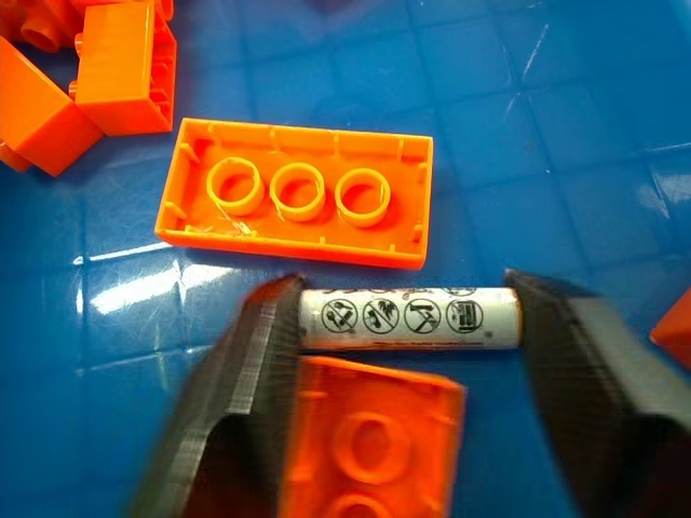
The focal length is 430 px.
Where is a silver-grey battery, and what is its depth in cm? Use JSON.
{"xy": [409, 318], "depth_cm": 9.6}
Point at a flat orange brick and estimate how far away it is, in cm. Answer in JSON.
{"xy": [303, 205], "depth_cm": 11.4}
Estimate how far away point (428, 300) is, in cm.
9.7
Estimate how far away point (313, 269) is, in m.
0.112
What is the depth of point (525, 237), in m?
0.115
